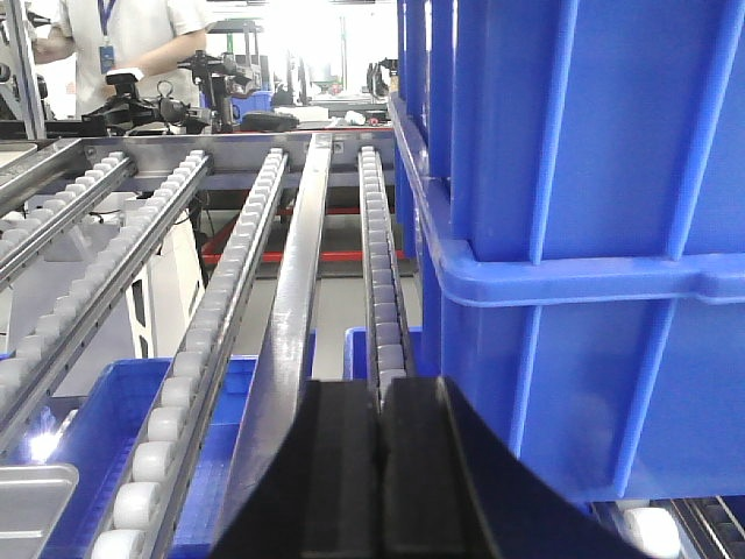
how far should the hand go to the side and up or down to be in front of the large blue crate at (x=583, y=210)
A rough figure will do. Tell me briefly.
95 millimetres right and 0 millimetres up should do it.

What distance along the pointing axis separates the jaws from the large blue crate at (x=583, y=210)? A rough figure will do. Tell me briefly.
That'd be 143 millimetres.

